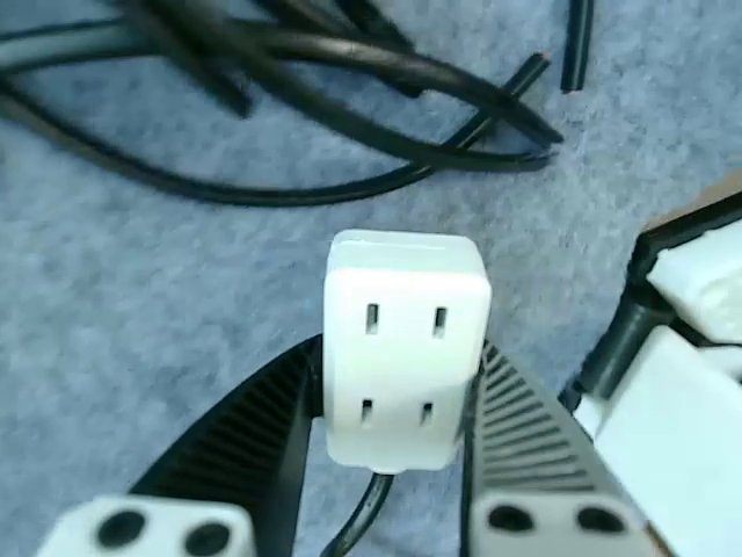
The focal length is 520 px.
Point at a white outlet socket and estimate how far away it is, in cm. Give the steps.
Position in the image: (402, 337)
Endpoints: (323, 349), (480, 356)
Span in pixels = sqrt((480 - 323)**2 + (356 - 349)**2) = 157 px
Real span ~ 3.2 cm
Depth = focal length * real span / span in pixels = 520 * 3.2 / 157 = 10.6 cm
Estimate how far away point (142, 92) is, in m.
0.097
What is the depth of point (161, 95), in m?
0.099
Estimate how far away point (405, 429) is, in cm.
11.6
